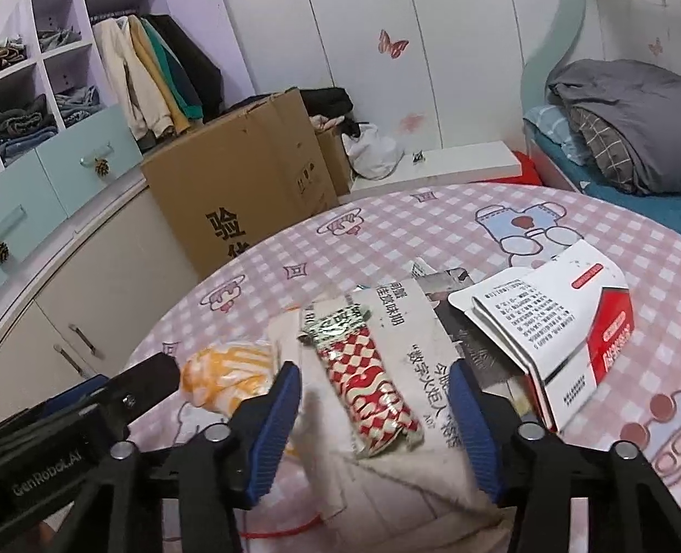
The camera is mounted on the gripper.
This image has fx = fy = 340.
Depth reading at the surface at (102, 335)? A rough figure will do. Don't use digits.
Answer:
twenty-eight inches
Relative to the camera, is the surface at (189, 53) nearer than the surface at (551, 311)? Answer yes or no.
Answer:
no
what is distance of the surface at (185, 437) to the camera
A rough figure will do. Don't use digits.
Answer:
eight inches
